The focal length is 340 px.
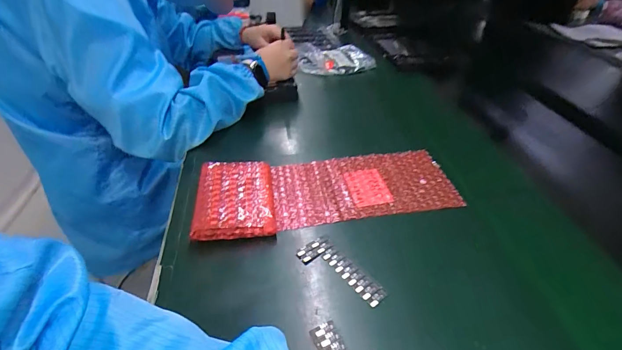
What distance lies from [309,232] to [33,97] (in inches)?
20.18

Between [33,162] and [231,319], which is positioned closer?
[231,319]

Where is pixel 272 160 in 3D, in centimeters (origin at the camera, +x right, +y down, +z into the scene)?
(-6.4, -2.3, 55.0)

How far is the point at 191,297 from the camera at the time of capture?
1.099 feet

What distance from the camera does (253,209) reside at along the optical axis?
40.0 cm

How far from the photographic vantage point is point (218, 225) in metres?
0.379

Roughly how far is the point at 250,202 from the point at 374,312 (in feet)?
0.612

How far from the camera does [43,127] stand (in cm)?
57.9

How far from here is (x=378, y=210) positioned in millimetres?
425

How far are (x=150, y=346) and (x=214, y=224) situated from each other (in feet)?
0.502

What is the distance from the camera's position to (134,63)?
497 mm

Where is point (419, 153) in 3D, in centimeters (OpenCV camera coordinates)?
(16.7, -3.4, 51.9)

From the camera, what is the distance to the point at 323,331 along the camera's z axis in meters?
0.307

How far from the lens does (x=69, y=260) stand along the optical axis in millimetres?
277

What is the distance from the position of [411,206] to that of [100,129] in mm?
506

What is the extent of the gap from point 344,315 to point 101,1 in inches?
19.91

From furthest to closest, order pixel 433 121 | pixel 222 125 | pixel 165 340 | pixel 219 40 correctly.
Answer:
1. pixel 433 121
2. pixel 219 40
3. pixel 222 125
4. pixel 165 340

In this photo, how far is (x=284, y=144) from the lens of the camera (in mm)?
543

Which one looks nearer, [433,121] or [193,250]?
[193,250]

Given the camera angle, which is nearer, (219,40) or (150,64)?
(150,64)

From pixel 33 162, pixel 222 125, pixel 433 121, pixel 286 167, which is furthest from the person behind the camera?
pixel 433 121

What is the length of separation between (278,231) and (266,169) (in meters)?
0.095

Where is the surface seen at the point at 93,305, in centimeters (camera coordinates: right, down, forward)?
(-16.9, 10.2, 26.2)
